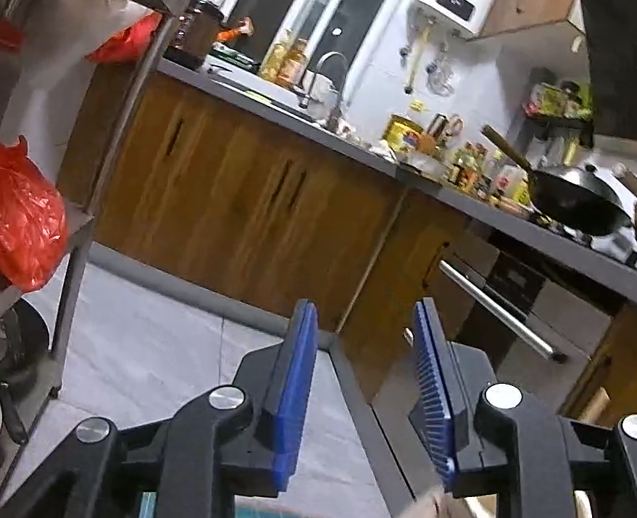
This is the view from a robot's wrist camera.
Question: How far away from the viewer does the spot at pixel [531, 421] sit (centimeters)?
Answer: I'd estimate 6.8 centimeters.

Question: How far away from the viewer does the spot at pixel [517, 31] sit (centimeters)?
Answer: I'd estimate 154.9 centimeters.

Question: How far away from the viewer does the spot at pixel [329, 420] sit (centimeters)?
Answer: I'd estimate 135.4 centimeters.

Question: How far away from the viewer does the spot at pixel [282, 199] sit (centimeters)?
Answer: I'd estimate 155.5 centimeters.

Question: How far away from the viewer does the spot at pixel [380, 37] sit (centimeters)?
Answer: I'd estimate 195.6 centimeters.

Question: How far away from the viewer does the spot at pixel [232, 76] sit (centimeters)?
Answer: I'd estimate 185.0 centimeters.

